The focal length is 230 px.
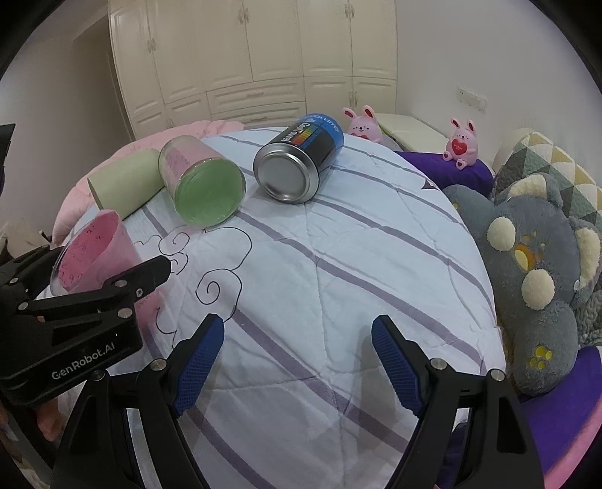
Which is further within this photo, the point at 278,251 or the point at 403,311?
the point at 278,251

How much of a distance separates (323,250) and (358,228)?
38 mm

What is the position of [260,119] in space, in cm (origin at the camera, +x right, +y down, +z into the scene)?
(-30.6, -115.4, 166.3)

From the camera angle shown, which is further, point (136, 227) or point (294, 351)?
point (136, 227)

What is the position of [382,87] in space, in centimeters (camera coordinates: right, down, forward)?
(72.2, -143.4, 146.6)

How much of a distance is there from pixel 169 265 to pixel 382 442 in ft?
0.518

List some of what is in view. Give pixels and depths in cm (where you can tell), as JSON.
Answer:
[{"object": "quilt", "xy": [339, 263], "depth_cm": 16.0}, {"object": "pink-and-green glass jar", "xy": [203, 188]}, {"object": "grey plush toy", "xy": [534, 278]}, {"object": "blue-black metal can", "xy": [297, 158], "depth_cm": 17.9}]

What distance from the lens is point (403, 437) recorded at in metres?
0.080

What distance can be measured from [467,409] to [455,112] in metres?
1.460

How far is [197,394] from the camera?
0.076 meters

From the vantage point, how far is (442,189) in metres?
0.569

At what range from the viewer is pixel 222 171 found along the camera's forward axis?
176 mm

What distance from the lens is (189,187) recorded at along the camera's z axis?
166 millimetres

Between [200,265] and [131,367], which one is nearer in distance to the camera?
[131,367]

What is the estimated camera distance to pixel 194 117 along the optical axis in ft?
5.155

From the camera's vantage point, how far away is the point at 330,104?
1.601 meters

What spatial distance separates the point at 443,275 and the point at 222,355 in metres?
0.156

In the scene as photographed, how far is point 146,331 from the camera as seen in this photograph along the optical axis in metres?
0.132
